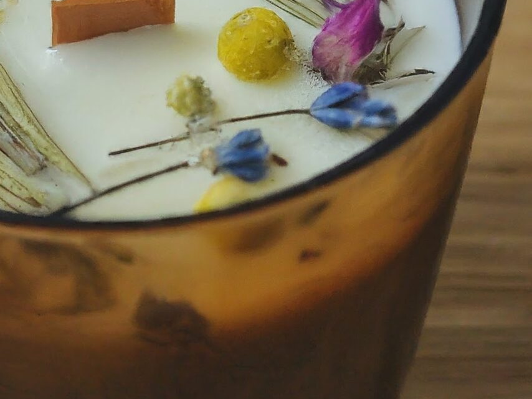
[request] camera to the candle distance pls
A rough figure will do. Spell it out.
[reply] Two hundred sixteen millimetres
[request] I'd like the distance from the camera to the dried stem at pixel (222, 121). A rough figure will do. Spell it out.
[reply] Two hundred seven millimetres
[request] Tell me the distance from the viewpoint to the dried herb at pixel (320, 103). A rough figure will do. Spell it out.
[reply] Two hundred eight millimetres
[request] Taking depth into account, what's the distance between the candle at pixel (113, 7) and point (389, 198)? A rough figure will do. Spell it out.
[reply] Forty-two millimetres
